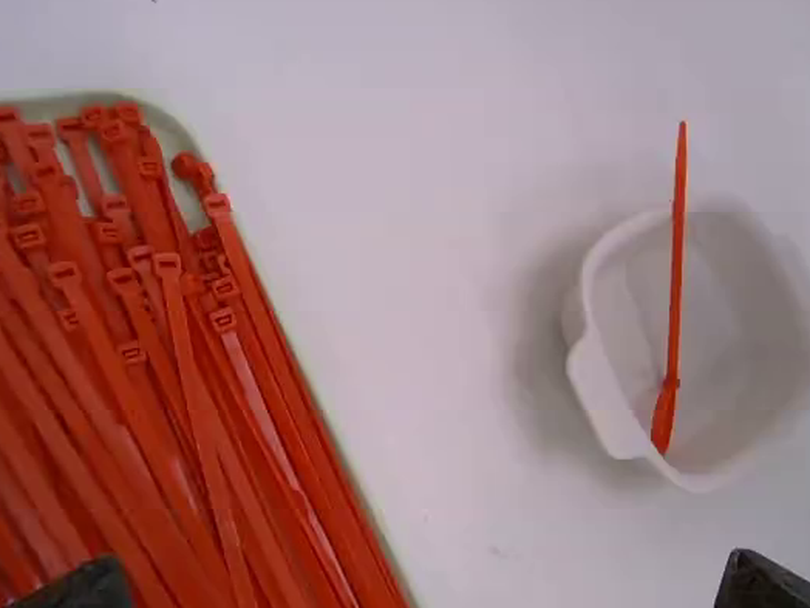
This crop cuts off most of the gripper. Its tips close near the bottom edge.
Pointing the fingers straight at the tray near (x=183, y=136) calls for a shift of 9.7 centimetres to the left and 4.9 centimetres up.
To reach the bowl near (x=589, y=322), the hand has to go right.
The approach depth from the fingertips to the tray near (x=183, y=136) is about 18.8 centimetres.
